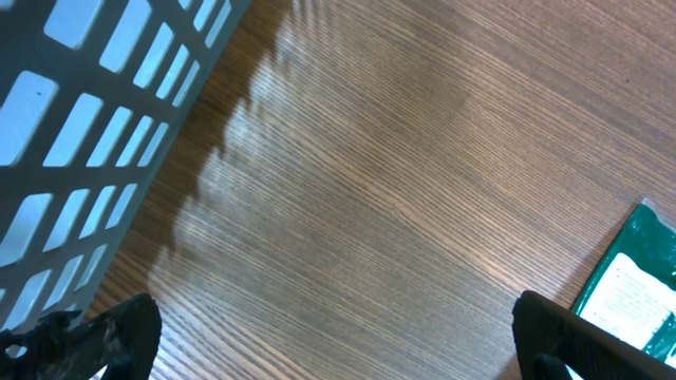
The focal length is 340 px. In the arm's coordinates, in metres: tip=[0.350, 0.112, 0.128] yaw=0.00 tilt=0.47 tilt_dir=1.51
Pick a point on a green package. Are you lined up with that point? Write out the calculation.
Green package: pixel (625, 302)
Spot straight below the gripper: (331, 242)
Error right in the image: about 0.205 m
Error up in the image: about -0.039 m
Image right, in the arm's axes = (cos(yaw), sin(yaw)) = (cos(0.00), sin(0.00)) = (1.000, 0.000)
Image up, in the arm's axes = (-sin(yaw), cos(yaw)) = (0.000, 1.000)
Move = error right * image right + error up * image up = 0.205 * (1.000, 0.000) + (-0.039) * (0.000, 1.000) = (0.205, -0.039) m
Goal = tip + move = (0.350, 0.112) + (0.205, -0.039) = (0.555, 0.073) m
Length of the move = sqrt(0.205^2 + (-0.039)^2) = 0.209 m
Lined up (within 0.02 m)? 0.209 >= 0.02, so no
